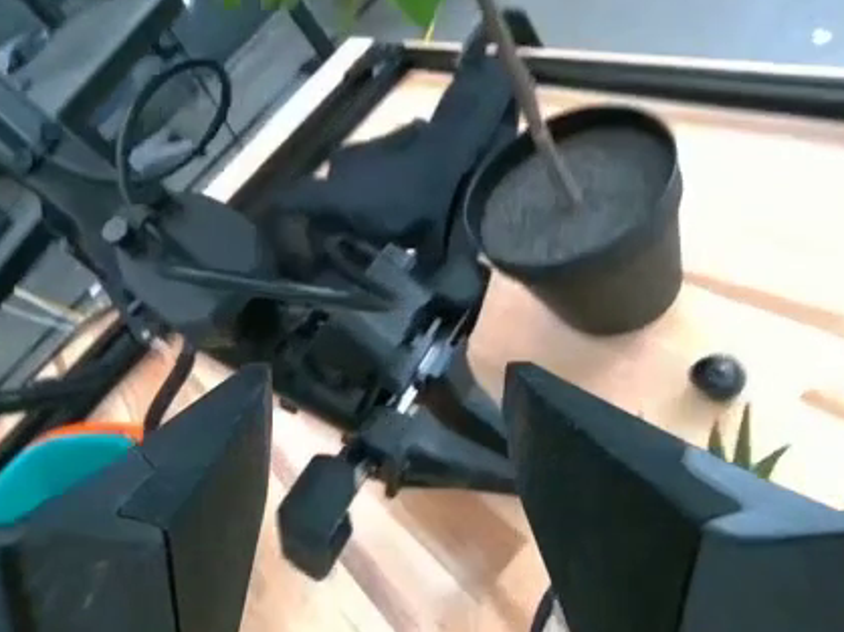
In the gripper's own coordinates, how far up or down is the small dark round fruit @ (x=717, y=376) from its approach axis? The up/down move of the end effector in its own frame that lines it up with the small dark round fruit @ (x=717, y=376) is 4.6in down.
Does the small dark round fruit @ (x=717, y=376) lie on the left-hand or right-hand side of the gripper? Right, I think.
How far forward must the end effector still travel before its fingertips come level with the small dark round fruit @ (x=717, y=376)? The small dark round fruit @ (x=717, y=376) is 8.3in ahead.
